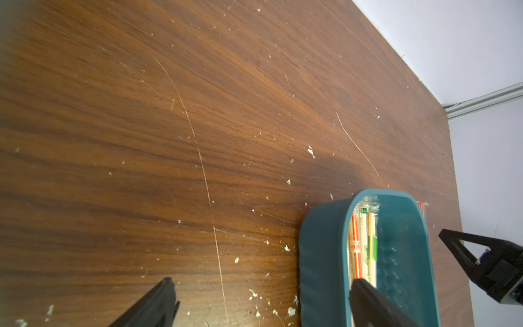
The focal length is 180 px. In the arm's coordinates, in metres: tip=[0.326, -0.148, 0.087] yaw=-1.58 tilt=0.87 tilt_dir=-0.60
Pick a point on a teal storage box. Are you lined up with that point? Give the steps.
Teal storage box: at (406, 283)
Spot straight below the gripper: (215, 257)
Error right in the picture ≈ 0.234 m
Error up in the picture ≈ -0.045 m
Picture right, in the arm's axes = (cos(yaw), sin(yaw)) = (cos(-1.58), sin(-1.58)) = (-0.009, -1.000)
Picture up, in the arm's axes = (-sin(yaw), cos(yaw)) = (1.000, -0.009)
Move = error right · picture right + error up · picture up = 0.234 · (-0.009, -1.000) + (-0.045) · (1.000, -0.009) = (-0.047, -0.234) m
Goal = tip + move = (0.326, -0.148) + (-0.047, -0.234) = (0.279, -0.382) m
Length of the move = √((-0.047)² + (-0.234)²) = 0.239 m
Lined up (within 0.02 m)? 0.239 ≥ 0.02, so no
